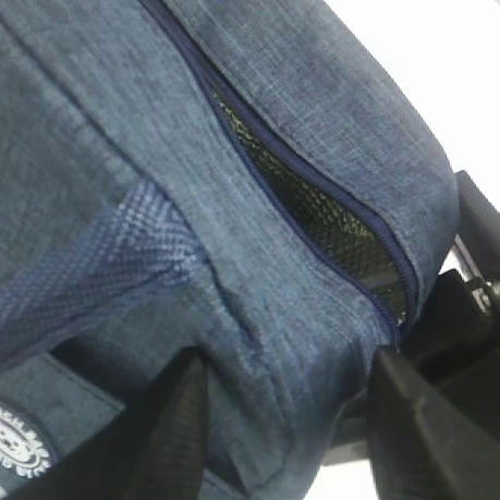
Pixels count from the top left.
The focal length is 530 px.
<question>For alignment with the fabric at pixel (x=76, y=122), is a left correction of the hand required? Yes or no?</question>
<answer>yes</answer>
